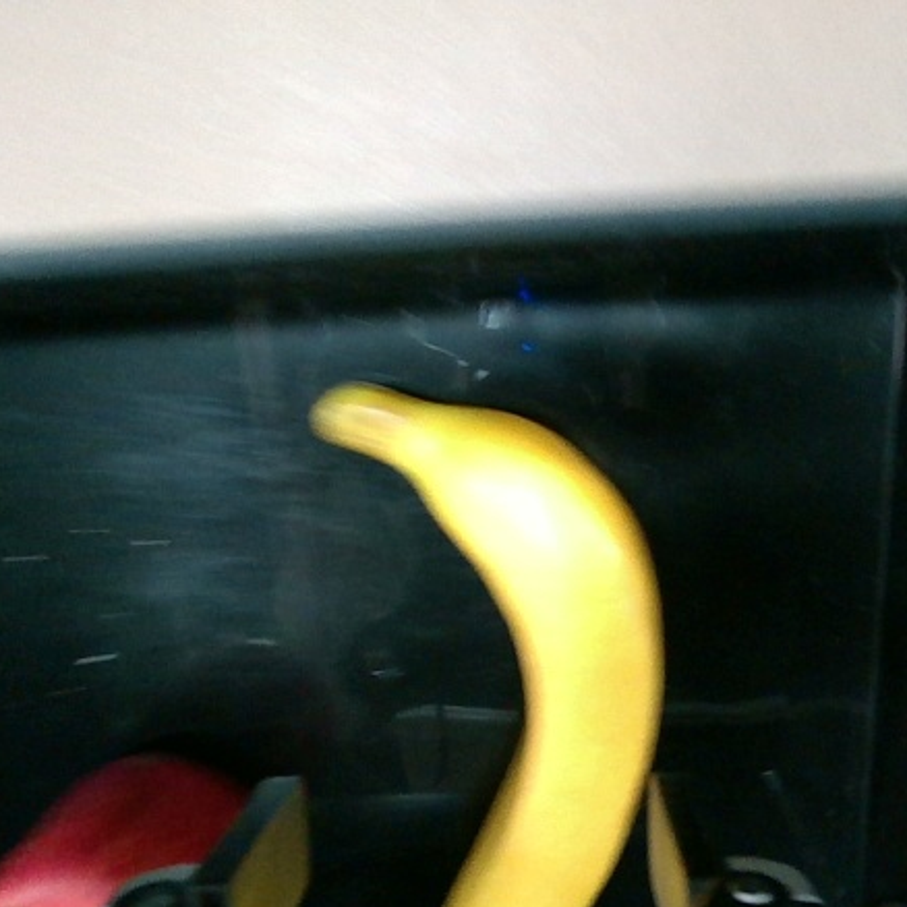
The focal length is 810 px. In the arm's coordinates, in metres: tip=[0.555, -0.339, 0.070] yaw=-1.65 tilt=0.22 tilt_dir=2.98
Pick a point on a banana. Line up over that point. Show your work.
Banana: at (556, 686)
Spot straight below the gripper: (499, 634)
Gap right in the picture ≈ 0.017 m
Gap up in the picture ≈ 0.004 m
Picture right, in the arm's axes = (cos(yaw), sin(yaw)) = (cos(-1.65), sin(-1.65)) = (-0.079, -0.997)
Picture up, in the arm's axes = (-sin(yaw), cos(yaw)) = (0.997, -0.079)
Move = gap right × picture right + gap up × picture up = 0.017 × (-0.079, -0.997) + 0.004 × (0.997, -0.079) = (0.003, -0.017) m
Goal = tip + move = (0.555, -0.339) + (0.003, -0.017) = (0.558, -0.356) m
Length of the move = √(0.003² + (-0.017)²) = 0.017 m
Already lined up (within 0.02 m)? 0.017 < 0.02, so yes
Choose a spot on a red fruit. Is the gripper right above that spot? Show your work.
Red fruit: at (100, 831)
Spot straight below the gripper: (499, 634)
Gap right in the picture ≈ -0.103 m
Gap up in the picture ≈ -0.033 m
Picture right, in the arm's axes = (cos(yaw), sin(yaw)) = (cos(-1.65), sin(-1.65)) = (-0.079, -0.997)
Picture up, in the arm's axes = (-sin(yaw), cos(yaw)) = (0.997, -0.079)
Move = gap right × picture right + gap up × picture up = -0.103 × (-0.079, -0.997) + (-0.033) × (0.997, -0.079) = (-0.025, 0.105) m
Goal = tip + move = (0.555, -0.339) + (-0.025, 0.105) = (0.530, -0.234) m
Length of the move = √((-0.025)² + 0.105²) = 0.108 m
Lined up (within 0.02 m)? 0.108 ≥ 0.02, so no
